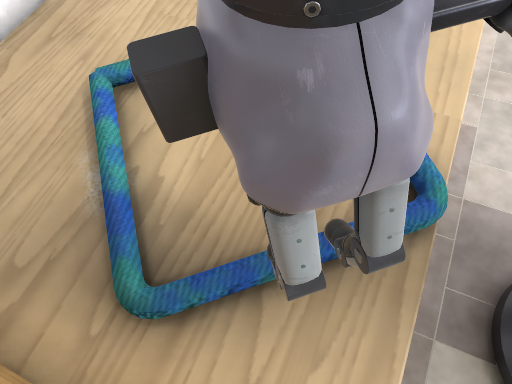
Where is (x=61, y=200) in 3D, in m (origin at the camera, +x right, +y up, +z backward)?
(-0.198, -0.009, -0.359)

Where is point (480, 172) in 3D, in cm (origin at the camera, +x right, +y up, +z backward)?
(75.3, 6.5, -118.2)

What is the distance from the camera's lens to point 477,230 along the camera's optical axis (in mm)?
1088

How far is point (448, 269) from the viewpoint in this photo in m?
1.040

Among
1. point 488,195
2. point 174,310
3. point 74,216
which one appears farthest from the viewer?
point 488,195

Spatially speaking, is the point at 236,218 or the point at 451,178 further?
the point at 451,178

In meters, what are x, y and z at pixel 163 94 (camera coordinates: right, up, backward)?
(-0.027, 0.028, -0.101)

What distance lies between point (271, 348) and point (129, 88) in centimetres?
33.5

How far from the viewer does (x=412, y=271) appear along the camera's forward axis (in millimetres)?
298

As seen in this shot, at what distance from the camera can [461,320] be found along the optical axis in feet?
3.187

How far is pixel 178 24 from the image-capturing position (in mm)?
479

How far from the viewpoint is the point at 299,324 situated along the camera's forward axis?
0.285 meters

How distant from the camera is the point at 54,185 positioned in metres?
0.369

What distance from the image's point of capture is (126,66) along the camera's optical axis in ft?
1.350

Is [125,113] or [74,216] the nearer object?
[74,216]

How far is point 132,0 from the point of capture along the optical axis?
513 mm

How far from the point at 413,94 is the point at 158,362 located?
27.7cm

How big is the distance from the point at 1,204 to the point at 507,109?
1542mm

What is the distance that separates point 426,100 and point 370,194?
0.038 m

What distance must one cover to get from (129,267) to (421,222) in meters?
0.248

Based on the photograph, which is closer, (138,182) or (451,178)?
(138,182)

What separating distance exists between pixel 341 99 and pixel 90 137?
0.378 metres

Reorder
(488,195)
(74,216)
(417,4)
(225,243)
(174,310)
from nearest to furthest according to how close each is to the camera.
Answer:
(417,4) < (174,310) < (225,243) < (74,216) < (488,195)
